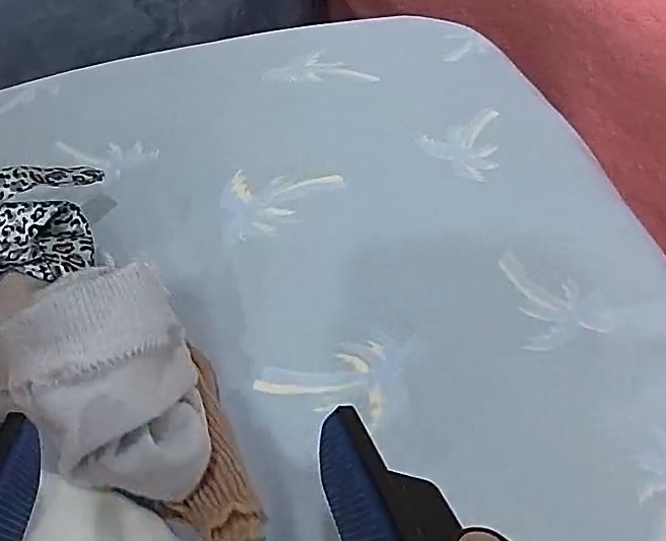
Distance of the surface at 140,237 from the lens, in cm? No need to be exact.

25

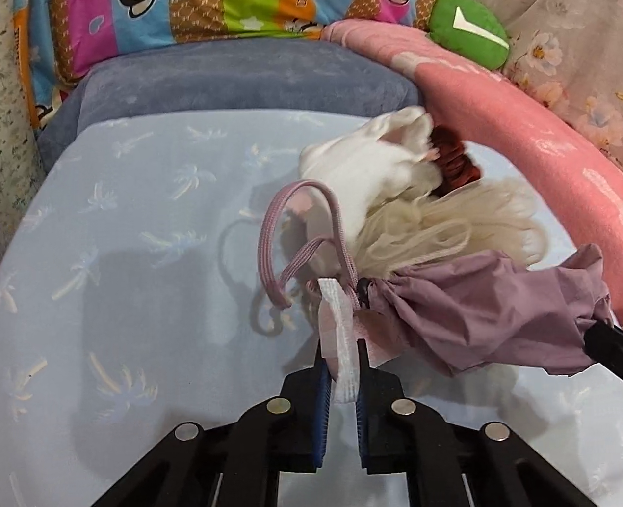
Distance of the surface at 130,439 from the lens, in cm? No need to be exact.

12

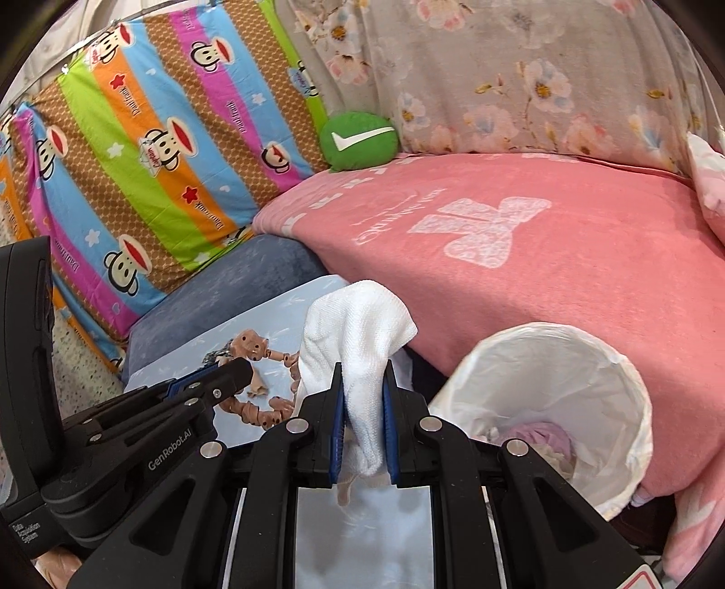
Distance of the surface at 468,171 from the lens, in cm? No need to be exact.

72

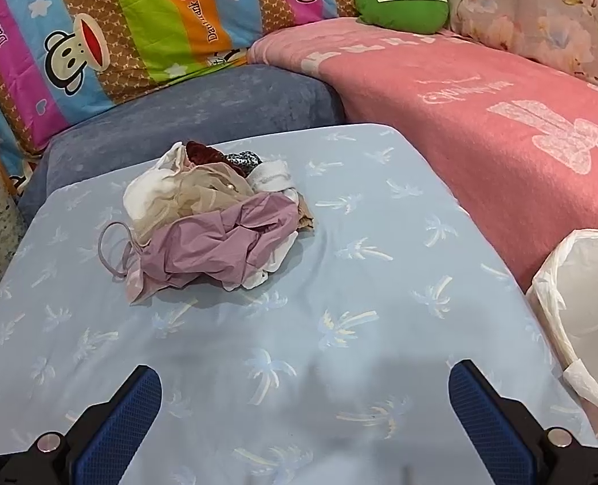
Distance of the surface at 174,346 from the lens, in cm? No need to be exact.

30

